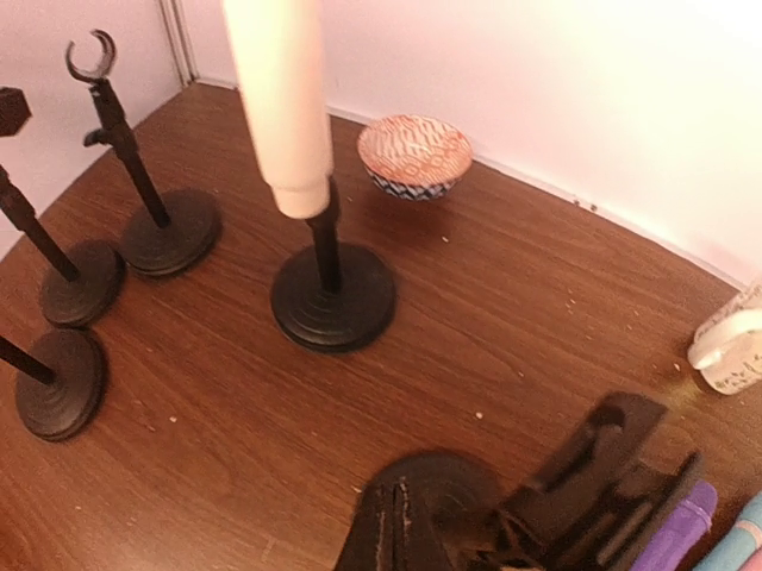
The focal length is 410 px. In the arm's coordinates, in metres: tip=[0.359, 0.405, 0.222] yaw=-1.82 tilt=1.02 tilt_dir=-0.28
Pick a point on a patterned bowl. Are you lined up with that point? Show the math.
Patterned bowl: pixel (417, 155)
Where the gripper would land, going straight down: (380, 518)
Error right in the image ≈ 0.042 m
Error up in the image ≈ 0.369 m
Image right, in the arm's axes = (cos(yaw), sin(yaw)) = (cos(-1.82), sin(-1.82)) = (-0.247, -0.969)
Image up, in the arm's axes = (-sin(yaw), cos(yaw)) = (0.969, -0.247)
Move = error right × image right + error up × image up = 0.042 × (-0.247, -0.969) + 0.369 × (0.969, -0.247) = (0.347, -0.132) m
Goal = tip + move = (0.359, 0.405) + (0.347, -0.132) = (0.706, 0.273) m
Length of the move = √(0.347² + (-0.132)²) = 0.371 m
Lined up (within 0.02 m)? 0.371 ≥ 0.02, so no
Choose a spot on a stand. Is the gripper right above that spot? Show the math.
Stand: pixel (335, 294)
Where the gripper would land, going straight down: (380, 518)
Error right in the image ≈ -0.038 m
Error up in the image ≈ 0.179 m
Image right, in the arm's axes = (cos(yaw), sin(yaw)) = (cos(-1.82), sin(-1.82)) = (-0.247, -0.969)
Image up, in the arm's axes = (-sin(yaw), cos(yaw)) = (0.969, -0.247)
Move = error right × image right + error up × image up = -0.038 × (-0.247, -0.969) + 0.179 × (0.969, -0.247) = (0.183, -0.007) m
Goal = tip + move = (0.359, 0.405) + (0.183, -0.007) = (0.542, 0.398) m
Length of the move = √(0.183² + (-0.007)²) = 0.183 m
Lined up (within 0.02 m)? 0.183 ≥ 0.02, so no
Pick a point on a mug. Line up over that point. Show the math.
Mug: pixel (726, 350)
Where the gripper would land, going straight down: (380, 518)
Error right in the image ≈ 0.326 m
Error up in the image ≈ 0.099 m
Image right, in the arm's axes = (cos(yaw), sin(yaw)) = (cos(-1.82), sin(-1.82)) = (-0.247, -0.969)
Image up, in the arm's axes = (-sin(yaw), cos(yaw)) = (0.969, -0.247)
Move = error right × image right + error up × image up = 0.326 × (-0.247, -0.969) + 0.099 × (0.969, -0.247) = (0.015, -0.340) m
Goal = tip + move = (0.359, 0.405) + (0.015, -0.340) = (0.374, 0.065) m
Length of the move = √(0.015² + (-0.340)²) = 0.340 m
Lined up already (within 0.02 m)? 0.340 ≥ 0.02, so no
